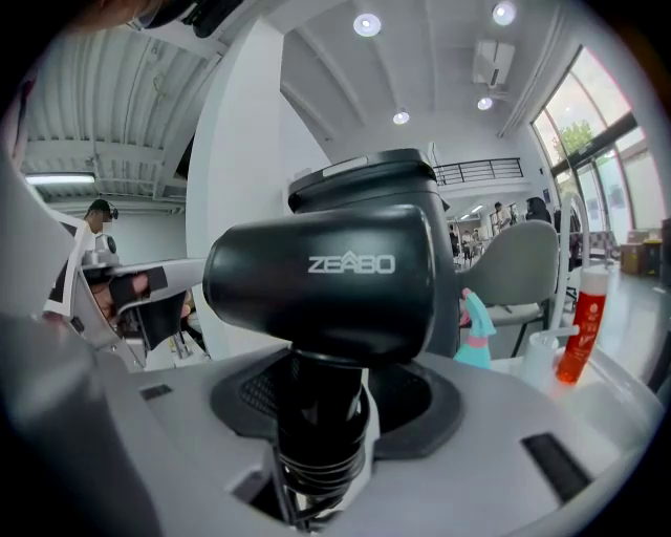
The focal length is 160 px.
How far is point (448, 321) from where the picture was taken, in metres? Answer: ~0.387 metres
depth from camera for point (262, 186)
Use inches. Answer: ~15.7 inches
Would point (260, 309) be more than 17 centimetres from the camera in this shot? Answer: no
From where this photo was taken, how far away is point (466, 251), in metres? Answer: ~4.937 metres
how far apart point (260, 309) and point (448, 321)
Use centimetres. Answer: ~49.6 centimetres
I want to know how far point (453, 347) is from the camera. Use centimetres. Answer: ~39.3 centimetres
